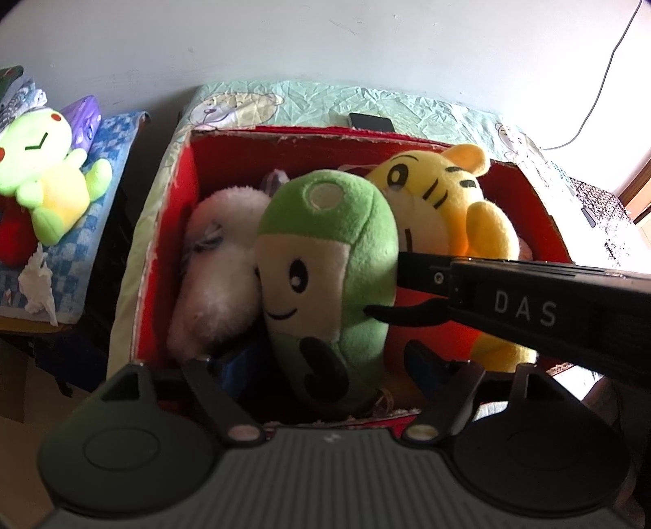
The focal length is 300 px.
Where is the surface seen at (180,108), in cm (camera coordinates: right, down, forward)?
(-32.2, -33.8, 50.3)

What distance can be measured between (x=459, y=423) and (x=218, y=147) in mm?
214

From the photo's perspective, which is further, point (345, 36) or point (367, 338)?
point (345, 36)

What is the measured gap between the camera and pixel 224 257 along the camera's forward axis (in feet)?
0.48

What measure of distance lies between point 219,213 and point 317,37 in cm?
48.0

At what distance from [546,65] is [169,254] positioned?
0.85m

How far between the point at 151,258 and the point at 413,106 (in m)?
0.57

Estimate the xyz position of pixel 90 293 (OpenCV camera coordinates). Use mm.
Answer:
(-291, 27, 272)

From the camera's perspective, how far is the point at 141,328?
0.11m

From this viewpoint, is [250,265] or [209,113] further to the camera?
[209,113]

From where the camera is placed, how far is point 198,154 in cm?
19.3

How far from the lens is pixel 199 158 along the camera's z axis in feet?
0.65

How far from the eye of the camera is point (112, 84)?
399 mm

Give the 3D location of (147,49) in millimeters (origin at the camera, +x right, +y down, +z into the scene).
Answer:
(-354, -415, 370)

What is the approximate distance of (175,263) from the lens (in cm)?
16.1

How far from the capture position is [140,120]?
40.3 cm

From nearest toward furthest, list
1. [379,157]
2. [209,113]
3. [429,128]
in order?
[379,157], [209,113], [429,128]

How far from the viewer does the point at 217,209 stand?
0.560ft

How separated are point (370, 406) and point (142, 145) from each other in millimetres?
712

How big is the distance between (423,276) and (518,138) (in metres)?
0.67

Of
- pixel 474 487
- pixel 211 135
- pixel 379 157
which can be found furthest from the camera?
pixel 379 157

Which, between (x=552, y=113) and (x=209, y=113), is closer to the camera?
(x=209, y=113)

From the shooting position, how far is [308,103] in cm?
46.5
